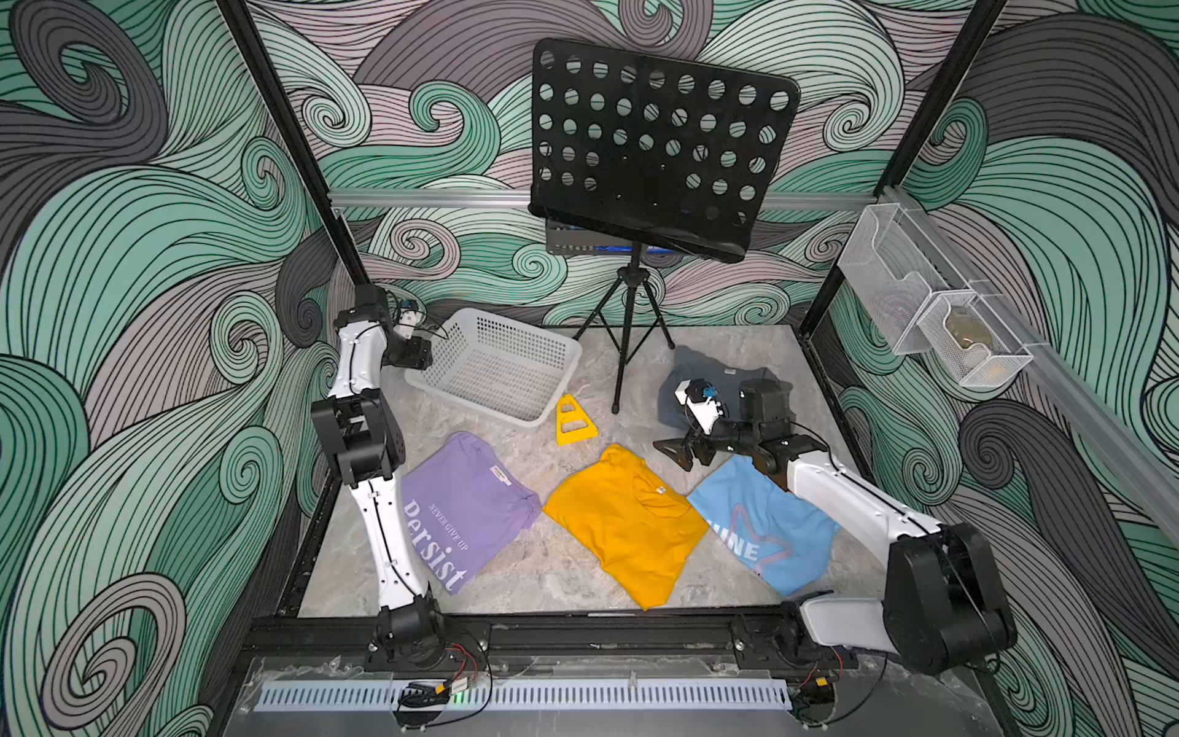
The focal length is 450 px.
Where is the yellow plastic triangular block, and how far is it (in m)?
(574, 425), 1.026 m
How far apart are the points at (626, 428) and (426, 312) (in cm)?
64.5
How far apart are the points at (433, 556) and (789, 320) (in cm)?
108.3
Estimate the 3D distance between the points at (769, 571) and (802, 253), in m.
0.743
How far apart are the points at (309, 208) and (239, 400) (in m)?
0.437
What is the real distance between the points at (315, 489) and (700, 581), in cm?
81.0
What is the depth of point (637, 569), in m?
0.818
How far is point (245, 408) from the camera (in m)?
0.760
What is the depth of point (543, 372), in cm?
112.4
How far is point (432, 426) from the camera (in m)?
1.037
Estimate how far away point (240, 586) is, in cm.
74.2
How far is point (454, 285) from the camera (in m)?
1.183
